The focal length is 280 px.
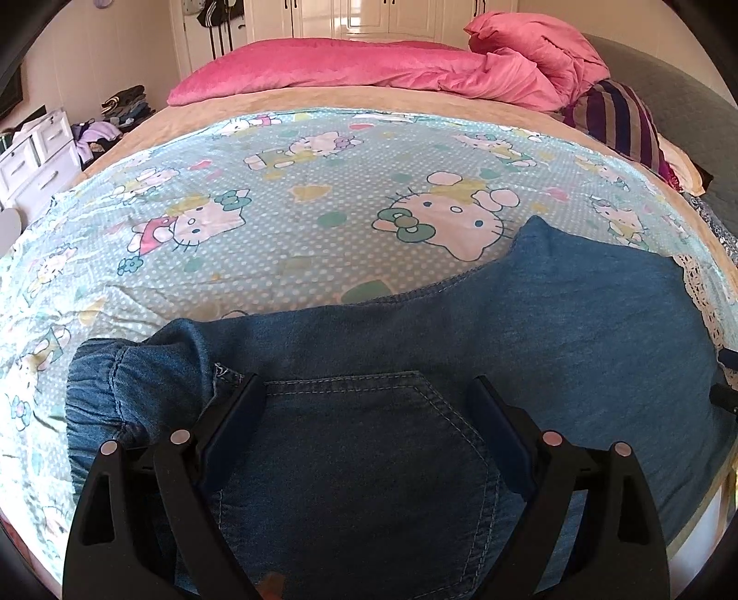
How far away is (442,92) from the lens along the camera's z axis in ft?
1.881

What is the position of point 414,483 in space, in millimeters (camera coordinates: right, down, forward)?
(17, 65, 86)

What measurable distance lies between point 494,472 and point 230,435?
95 millimetres

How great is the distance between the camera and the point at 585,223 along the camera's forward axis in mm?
210

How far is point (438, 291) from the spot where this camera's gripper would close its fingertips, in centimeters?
5.5

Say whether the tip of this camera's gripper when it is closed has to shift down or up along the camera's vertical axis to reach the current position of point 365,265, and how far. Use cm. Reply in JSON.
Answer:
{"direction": "up", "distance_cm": 5.8}

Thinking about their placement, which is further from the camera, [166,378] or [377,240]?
[377,240]

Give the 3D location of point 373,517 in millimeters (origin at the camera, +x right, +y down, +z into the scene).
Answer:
(3, 75, 79)

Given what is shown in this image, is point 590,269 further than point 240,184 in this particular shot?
No

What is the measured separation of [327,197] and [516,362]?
0.182 m

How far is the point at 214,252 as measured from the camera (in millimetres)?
179

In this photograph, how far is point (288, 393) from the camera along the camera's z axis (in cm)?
10.6

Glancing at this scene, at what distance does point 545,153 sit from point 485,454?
0.432 metres

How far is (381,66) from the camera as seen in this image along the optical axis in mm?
561

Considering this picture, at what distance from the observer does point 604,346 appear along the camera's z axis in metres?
0.114

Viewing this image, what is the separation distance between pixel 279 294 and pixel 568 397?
15.9 centimetres

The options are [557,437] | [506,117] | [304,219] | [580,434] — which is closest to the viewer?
[557,437]

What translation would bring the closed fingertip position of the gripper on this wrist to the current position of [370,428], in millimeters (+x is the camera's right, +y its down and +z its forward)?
(2, 12, -31)

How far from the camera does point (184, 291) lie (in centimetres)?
15.7

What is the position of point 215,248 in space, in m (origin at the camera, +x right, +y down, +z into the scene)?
(-0.110, -0.040, 0.182)

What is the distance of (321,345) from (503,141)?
1.290 ft

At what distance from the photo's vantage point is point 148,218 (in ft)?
0.690

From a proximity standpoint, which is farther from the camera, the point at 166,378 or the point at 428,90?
the point at 428,90

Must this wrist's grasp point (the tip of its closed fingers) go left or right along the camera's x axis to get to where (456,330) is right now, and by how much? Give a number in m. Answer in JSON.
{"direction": "right", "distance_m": 0.041}

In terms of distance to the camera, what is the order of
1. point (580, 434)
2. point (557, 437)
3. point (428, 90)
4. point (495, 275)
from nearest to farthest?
1. point (557, 437)
2. point (580, 434)
3. point (495, 275)
4. point (428, 90)

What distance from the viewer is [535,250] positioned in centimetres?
15.3

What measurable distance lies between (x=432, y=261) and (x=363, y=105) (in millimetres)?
414
